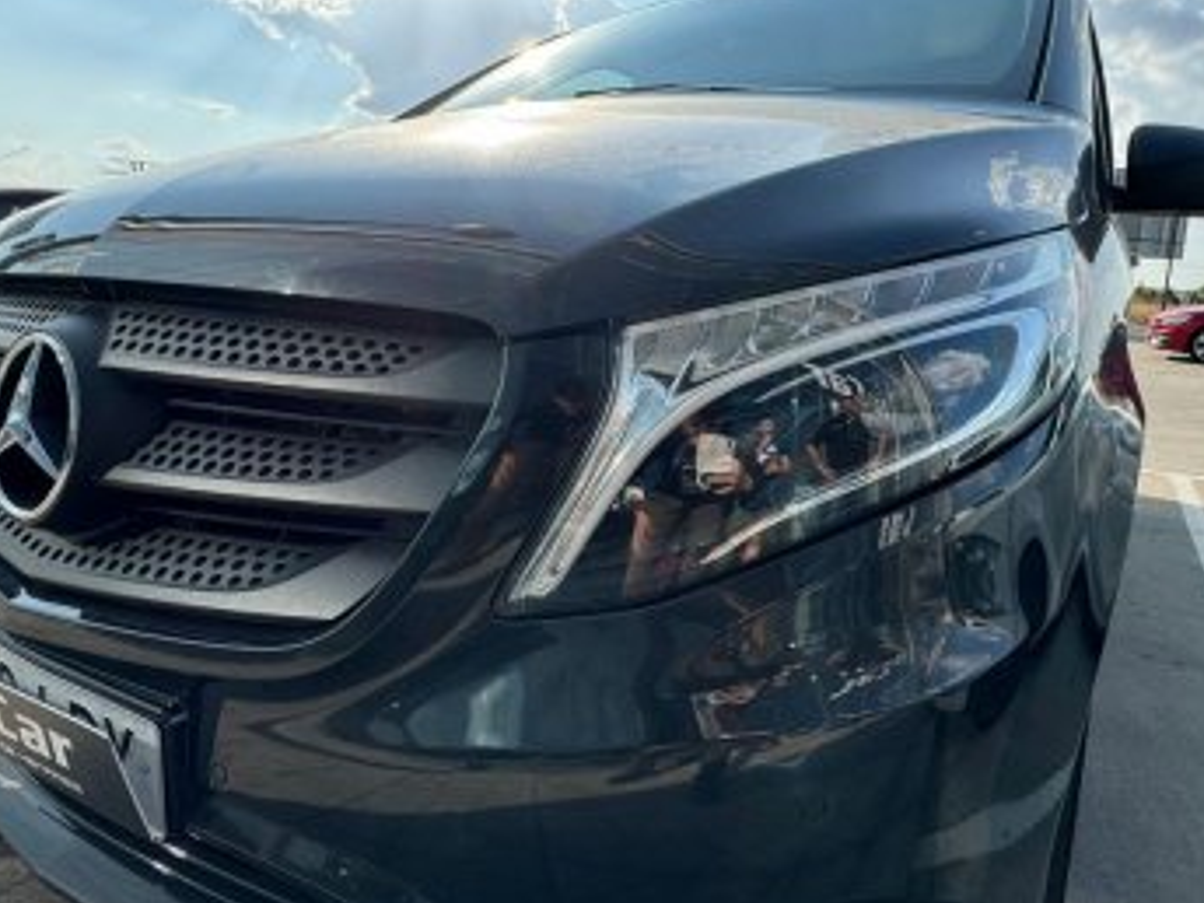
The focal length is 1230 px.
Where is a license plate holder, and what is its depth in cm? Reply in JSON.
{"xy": [36, 719], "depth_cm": 147.4}
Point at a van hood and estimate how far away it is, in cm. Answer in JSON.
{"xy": [575, 201], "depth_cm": 137.6}
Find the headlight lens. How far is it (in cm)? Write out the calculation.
Location: (803, 418)
Opposite edges: (516, 579), (1076, 285)
Size in the image = √((1076 - 516)² + (579 - 285)²) = 632 px
Real size ≈ 63.4 cm
Depth = focal length × real size / size in the image = 1230 × 63.4 / 632 = 123.4 cm
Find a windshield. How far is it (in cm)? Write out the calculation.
Location: (806, 40)
Opposite edges: (442, 103), (1044, 19)
Size in the image = √((1044 - 442)² + (103 - 19)²) = 608 px
Real size ≈ 133.1 cm
Depth = focal length × real size / size in the image = 1230 × 133.1 / 608 = 269.3 cm
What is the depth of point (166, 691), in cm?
134.6
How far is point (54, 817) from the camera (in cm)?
155.7
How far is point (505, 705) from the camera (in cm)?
118.6
